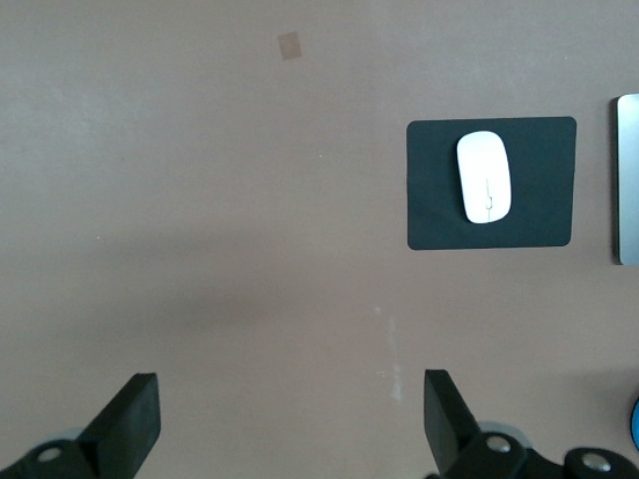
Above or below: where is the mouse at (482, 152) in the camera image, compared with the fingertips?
above
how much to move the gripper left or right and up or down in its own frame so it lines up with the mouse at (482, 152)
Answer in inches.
7.9 inches to the right / 3.9 inches up
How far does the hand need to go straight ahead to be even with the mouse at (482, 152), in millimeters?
~384 millimeters
